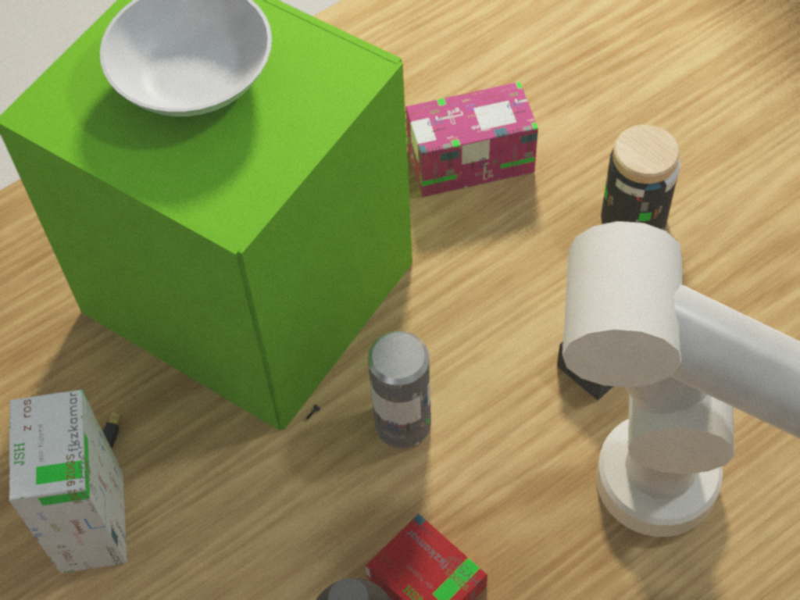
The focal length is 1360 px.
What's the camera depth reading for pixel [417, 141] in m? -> 1.36
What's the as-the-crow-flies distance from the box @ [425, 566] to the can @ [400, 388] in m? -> 0.16
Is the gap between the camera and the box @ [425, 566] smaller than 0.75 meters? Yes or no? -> No
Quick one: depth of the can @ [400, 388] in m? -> 1.16
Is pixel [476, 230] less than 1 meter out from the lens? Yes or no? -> No
